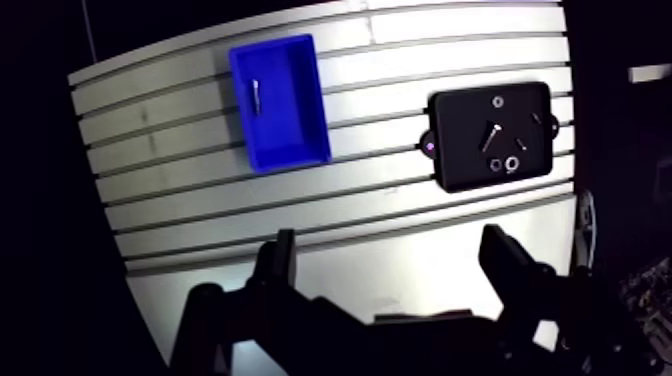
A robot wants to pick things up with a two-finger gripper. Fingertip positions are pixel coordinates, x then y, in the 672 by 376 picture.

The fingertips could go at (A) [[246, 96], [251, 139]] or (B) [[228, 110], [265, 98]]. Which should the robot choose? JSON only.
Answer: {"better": "B", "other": "too_narrow"}

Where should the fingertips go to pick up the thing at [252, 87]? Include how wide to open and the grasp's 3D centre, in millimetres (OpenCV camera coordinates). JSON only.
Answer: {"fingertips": [[300, 99], [336, 87]], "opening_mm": 47, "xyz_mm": [-4, -125, 478]}

